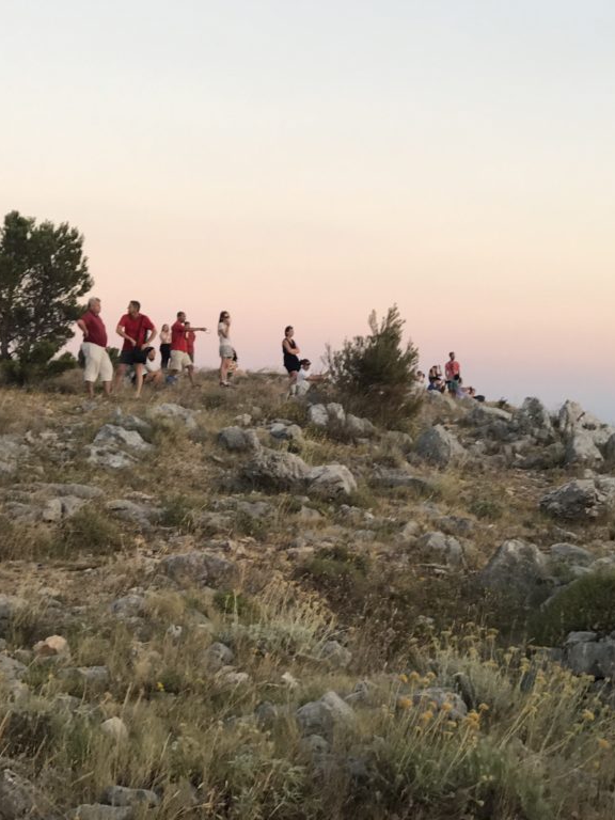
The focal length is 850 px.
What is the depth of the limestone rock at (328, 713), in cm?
437.1
